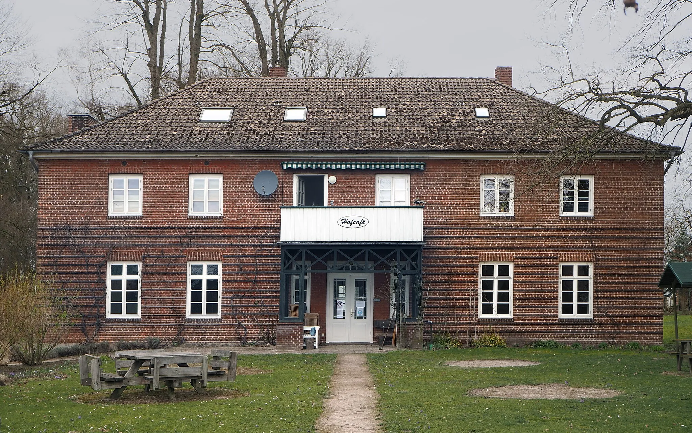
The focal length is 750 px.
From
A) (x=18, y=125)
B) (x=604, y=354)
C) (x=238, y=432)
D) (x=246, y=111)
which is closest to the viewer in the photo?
(x=238, y=432)

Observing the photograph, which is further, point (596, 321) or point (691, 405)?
point (596, 321)

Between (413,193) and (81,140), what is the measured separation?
10.0 metres

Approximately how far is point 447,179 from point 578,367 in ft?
24.8

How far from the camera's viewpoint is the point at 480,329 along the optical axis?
22.2 metres

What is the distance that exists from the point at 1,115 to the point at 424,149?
1610 cm

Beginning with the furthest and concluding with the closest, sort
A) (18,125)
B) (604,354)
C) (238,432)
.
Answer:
(18,125) → (604,354) → (238,432)

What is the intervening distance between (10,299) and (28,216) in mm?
19220

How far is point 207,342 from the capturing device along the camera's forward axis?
22.1 m

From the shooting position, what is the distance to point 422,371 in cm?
1609

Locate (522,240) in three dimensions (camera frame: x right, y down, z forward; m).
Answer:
(5.22, 0.71, 22.31)

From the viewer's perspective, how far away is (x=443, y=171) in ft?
73.4

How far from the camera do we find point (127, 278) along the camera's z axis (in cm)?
2241

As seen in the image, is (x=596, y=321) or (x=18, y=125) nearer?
(x=596, y=321)

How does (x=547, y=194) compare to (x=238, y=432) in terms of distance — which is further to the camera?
(x=547, y=194)

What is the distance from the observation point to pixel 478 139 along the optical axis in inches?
880

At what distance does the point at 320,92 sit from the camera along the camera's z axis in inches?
1002

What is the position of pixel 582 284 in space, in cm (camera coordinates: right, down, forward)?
(701, 201, 2238)

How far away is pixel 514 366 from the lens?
55.1ft

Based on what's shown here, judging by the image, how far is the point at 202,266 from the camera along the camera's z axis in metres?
22.4

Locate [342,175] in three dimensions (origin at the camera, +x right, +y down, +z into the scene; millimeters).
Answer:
(-106, -1232, 22469)

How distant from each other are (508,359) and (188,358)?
9.12 meters

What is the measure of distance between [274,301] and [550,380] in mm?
9941
